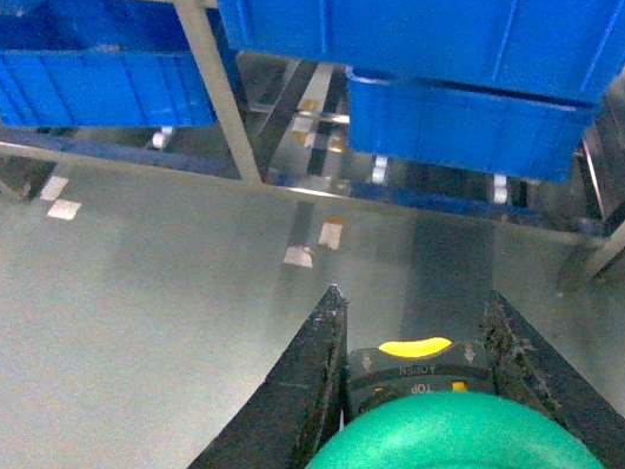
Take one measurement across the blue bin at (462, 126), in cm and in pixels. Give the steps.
Real size ≈ 40.1 cm
Endpoints: (350, 109), (577, 144)
Size in pixels = √((577 − 350)² + (144 − 109)²) = 230 px
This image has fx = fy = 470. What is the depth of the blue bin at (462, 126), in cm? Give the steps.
Depth = focal length × real size ÷ size in pixels = 470 × 40.1 ÷ 230 = 81.9 cm
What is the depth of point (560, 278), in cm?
102.6
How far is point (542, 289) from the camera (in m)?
1.042
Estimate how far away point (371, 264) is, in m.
1.069
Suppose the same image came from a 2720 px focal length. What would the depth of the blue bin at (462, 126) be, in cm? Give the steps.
Depth = focal length × real size ÷ size in pixels = 2720 × 40.1 ÷ 230 = 474.2 cm
